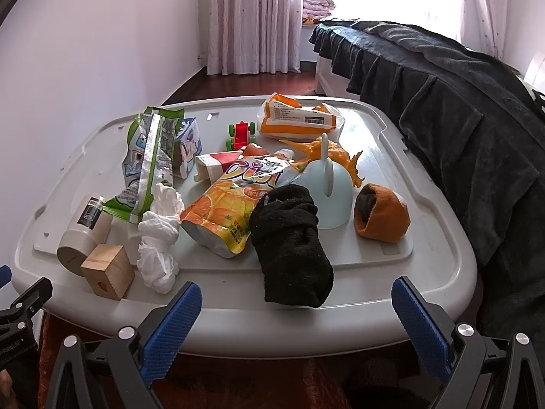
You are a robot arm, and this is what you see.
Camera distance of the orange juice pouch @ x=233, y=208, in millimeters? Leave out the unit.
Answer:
188
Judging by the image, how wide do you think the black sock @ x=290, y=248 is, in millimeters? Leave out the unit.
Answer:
47
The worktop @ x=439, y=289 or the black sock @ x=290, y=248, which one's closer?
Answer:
black sock
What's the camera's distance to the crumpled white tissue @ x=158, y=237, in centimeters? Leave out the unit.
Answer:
16.5
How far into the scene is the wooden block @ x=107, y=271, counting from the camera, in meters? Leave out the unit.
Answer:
0.138
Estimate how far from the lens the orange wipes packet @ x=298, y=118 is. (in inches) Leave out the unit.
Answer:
12.5
